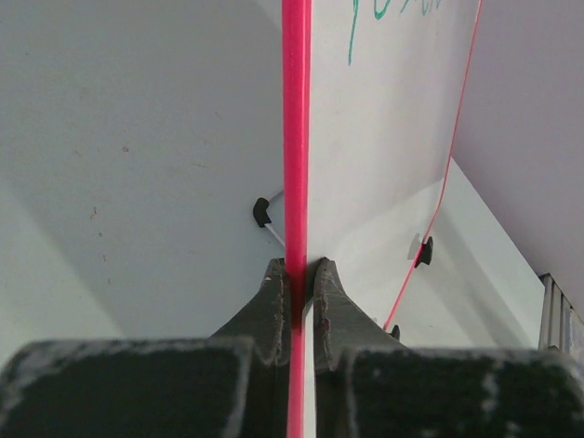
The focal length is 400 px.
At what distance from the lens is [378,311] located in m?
0.267

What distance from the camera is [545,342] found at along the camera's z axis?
1.891 feet

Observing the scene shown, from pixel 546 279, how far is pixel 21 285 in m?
0.809

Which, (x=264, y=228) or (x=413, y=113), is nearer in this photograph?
(x=413, y=113)

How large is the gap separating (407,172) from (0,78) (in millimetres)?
259

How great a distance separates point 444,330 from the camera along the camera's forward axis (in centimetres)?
43.3

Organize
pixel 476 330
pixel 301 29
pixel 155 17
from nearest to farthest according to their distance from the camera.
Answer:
pixel 301 29 < pixel 155 17 < pixel 476 330

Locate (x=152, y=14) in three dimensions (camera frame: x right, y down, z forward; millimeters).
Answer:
(-131, -192, 380)

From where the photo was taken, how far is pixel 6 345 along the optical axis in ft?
0.630

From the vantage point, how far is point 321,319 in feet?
0.294

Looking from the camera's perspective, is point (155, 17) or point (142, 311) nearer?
point (142, 311)

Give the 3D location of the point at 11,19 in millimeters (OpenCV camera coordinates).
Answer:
(-192, -136, 280)

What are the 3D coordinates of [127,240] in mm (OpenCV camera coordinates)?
(-102, 13, 254)

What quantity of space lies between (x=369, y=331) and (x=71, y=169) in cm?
23.5

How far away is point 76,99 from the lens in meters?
0.281

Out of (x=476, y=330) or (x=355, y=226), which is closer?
(x=355, y=226)

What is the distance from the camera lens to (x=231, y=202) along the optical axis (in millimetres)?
325

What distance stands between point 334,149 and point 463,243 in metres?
0.510

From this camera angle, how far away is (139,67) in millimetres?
334

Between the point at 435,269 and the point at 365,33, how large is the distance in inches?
16.01

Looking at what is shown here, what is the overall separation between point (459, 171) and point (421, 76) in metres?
0.559

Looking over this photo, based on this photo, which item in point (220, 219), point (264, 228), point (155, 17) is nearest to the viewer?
point (220, 219)

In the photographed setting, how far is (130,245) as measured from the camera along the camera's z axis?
25.4 centimetres
